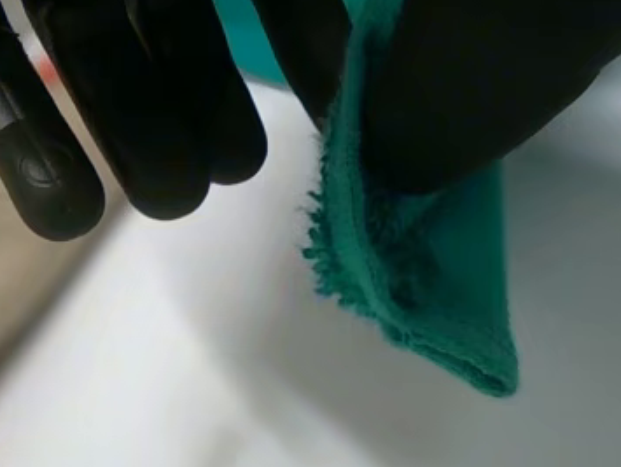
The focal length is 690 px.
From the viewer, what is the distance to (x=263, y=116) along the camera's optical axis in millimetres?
243

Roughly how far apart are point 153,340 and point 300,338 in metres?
0.07

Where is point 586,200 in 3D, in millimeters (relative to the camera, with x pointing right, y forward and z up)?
(57, 150, 7)

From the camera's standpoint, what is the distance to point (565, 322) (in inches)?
5.54

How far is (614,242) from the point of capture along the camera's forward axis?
14.3 cm

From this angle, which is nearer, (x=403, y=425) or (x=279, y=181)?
(x=403, y=425)

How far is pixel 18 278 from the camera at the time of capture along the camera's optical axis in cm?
26.0

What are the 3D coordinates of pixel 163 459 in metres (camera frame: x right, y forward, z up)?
(-0.042, 0.193, -0.064)

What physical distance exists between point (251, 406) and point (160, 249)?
3.45 inches

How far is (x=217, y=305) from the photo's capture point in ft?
0.69

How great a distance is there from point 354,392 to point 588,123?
0.08 meters

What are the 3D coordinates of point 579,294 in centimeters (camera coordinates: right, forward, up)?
(5.3, 14.2, -1.2)

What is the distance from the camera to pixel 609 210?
0.481 feet

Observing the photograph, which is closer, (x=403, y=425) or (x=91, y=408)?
(x=403, y=425)

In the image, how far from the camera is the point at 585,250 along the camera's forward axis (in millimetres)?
146

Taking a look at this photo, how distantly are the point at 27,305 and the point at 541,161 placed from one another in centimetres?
20.2

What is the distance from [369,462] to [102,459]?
10.0 cm

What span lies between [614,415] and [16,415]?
21.7cm

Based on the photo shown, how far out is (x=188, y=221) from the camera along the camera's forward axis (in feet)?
0.80

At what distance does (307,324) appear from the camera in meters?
0.18
